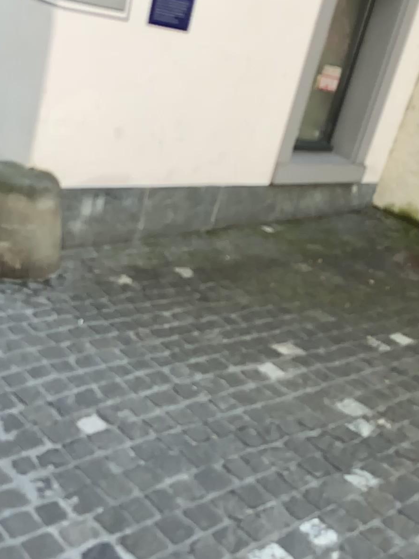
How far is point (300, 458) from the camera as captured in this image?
246 cm

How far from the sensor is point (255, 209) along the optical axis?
4949mm

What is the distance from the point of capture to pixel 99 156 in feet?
12.0

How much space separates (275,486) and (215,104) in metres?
2.46

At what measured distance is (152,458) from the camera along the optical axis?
2315 millimetres

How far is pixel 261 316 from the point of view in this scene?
11.6 feet

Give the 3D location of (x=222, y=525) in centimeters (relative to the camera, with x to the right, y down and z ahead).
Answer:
(4, 69, 208)

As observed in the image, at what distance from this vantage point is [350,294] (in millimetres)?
4069

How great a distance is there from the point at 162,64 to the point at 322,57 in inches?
56.7

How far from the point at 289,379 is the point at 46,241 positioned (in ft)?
4.26

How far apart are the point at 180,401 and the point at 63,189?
1.40 m

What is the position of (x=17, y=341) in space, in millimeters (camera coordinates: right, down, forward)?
(-741, 238, 2841)

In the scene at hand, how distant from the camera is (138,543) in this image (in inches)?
76.9

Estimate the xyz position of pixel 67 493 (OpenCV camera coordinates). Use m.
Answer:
(-0.40, 0.61, 2.09)

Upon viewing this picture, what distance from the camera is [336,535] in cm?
212

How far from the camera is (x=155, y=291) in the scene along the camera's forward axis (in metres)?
3.55
